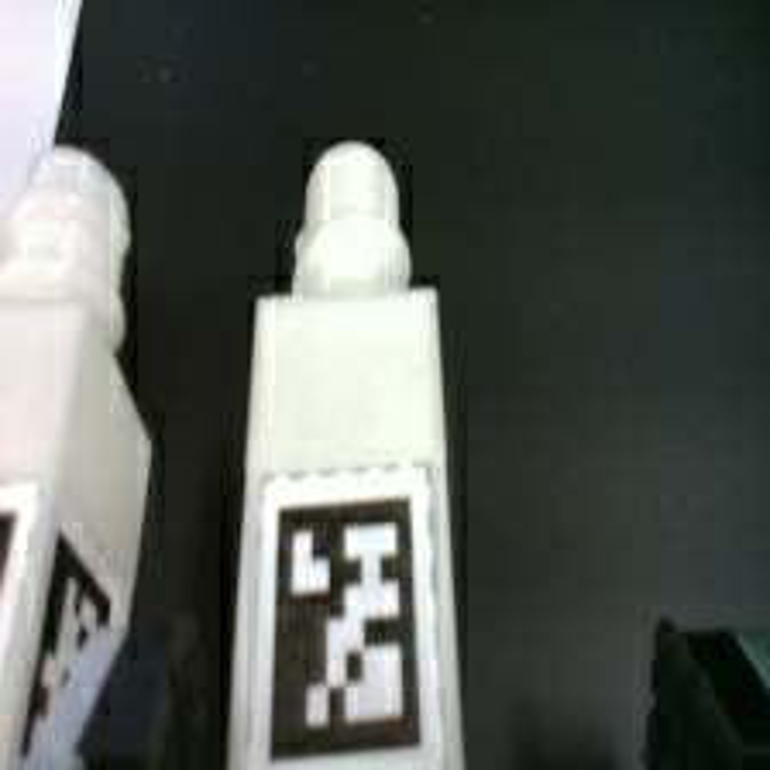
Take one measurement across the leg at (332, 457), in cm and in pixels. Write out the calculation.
Physical size ≈ 3.0 cm
Endpoints: (245, 457), (445, 457)
Size in pixels = 445 - 245 = 200 px
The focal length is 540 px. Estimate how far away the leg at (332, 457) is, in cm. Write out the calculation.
Depth = focal length * physical size / size in pixels = 540 * 3.0 / 200 = 8.1 cm
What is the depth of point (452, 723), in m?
0.070
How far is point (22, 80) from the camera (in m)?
0.149
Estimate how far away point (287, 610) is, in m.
0.074
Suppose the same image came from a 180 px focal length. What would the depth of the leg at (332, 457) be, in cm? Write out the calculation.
Depth = focal length * physical size / size in pixels = 180 * 3.0 / 200 = 2.7 cm
